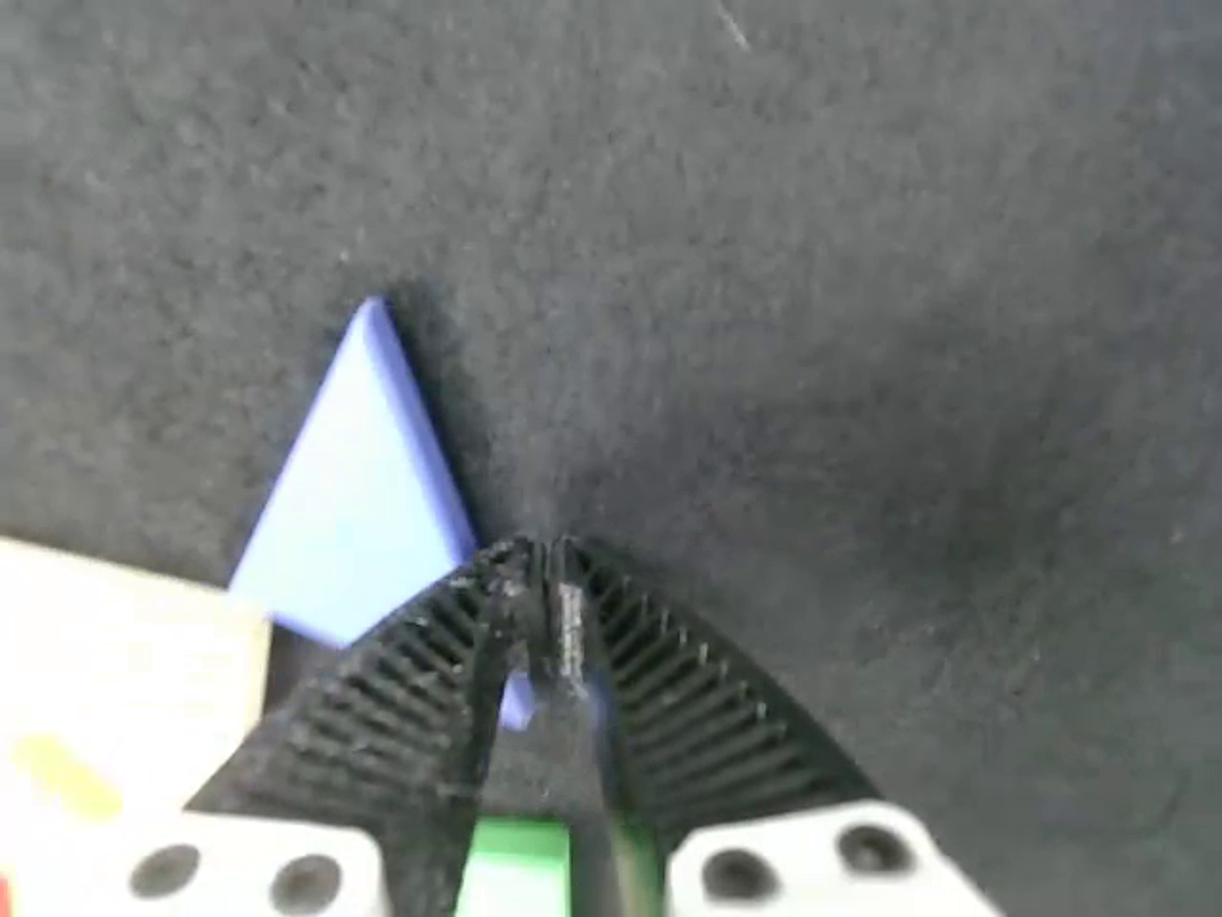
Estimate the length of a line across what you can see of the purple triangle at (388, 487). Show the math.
Real size: about 2.6 cm
Edge pixels: (295, 445), (469, 525)
Apparent size = sqrt((469 - 295)^2 + (525 - 445)^2) = 192 px
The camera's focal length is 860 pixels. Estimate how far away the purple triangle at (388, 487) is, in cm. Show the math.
Distance from the camera = focal length * real size / apparent size = 860 * 2.6 / 192 = 11.6 cm
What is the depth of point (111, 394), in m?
0.12
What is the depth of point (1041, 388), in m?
0.11
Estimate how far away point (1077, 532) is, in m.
0.12
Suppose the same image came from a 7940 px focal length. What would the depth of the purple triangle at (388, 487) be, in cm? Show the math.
Distance from the camera = focal length * real size / apparent size = 7940 * 2.6 / 192 = 107.5 cm
